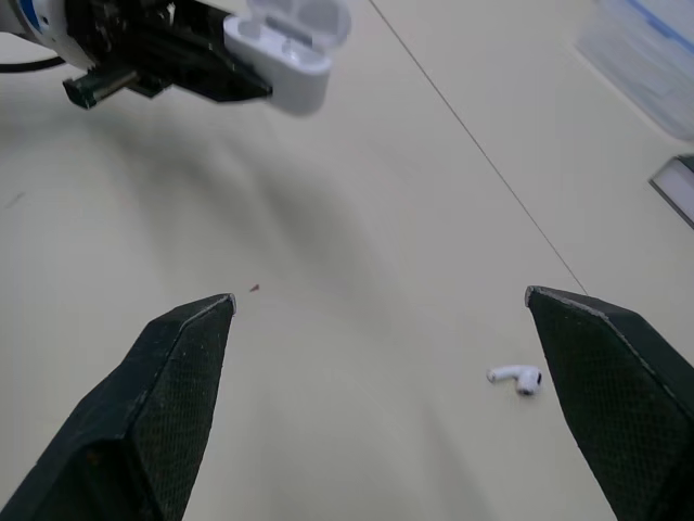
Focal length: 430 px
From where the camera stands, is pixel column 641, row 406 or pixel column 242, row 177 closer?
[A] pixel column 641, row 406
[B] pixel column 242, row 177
[A] pixel column 641, row 406
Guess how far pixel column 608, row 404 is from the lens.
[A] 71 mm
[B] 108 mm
[A] 71 mm
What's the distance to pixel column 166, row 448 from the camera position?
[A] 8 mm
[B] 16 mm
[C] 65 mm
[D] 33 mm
[C] 65 mm
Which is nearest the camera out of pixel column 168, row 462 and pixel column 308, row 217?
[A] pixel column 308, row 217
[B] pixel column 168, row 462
[B] pixel column 168, row 462
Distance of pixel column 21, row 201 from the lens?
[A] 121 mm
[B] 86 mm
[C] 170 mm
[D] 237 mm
[D] 237 mm
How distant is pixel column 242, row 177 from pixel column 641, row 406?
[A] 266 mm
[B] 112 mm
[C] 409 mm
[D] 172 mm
[A] 266 mm
